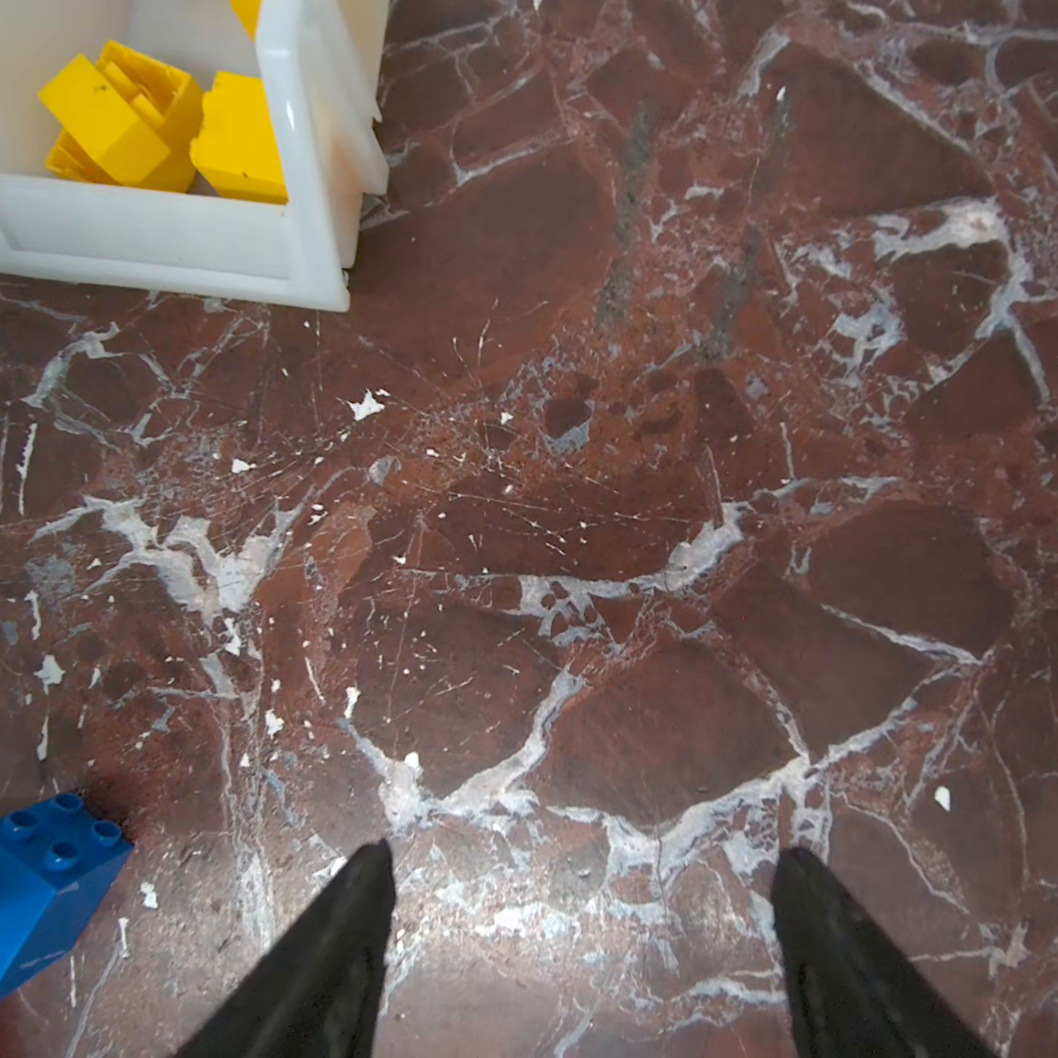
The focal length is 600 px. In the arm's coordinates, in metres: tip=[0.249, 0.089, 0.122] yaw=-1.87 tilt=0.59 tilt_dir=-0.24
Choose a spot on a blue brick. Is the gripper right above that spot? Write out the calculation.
Blue brick: pixel (6, 912)
Going straight down, the gripper lands at: (582, 727)
Error right in the image ≈ -0.169 m
Error up in the image ≈ -0.043 m
Image right, in the arm's axes = (cos(yaw), sin(yaw)) = (cos(-1.87), sin(-1.87)) = (-0.295, -0.956)
Image up, in the arm's axes = (-sin(yaw), cos(yaw)) = (0.956, -0.295)
Move = error right × image right + error up × image up = -0.169 × (-0.295, -0.956) + (-0.043) × (0.956, -0.295) = (0.009, 0.174) m
Target = tip + move = (0.249, 0.089) + (0.009, 0.174) = (0.258, 0.263) m
Length of the move = √(0.009² + 0.174²) = 0.174 m
Lined up (within 0.02 m)? 0.174 ≥ 0.02, so no
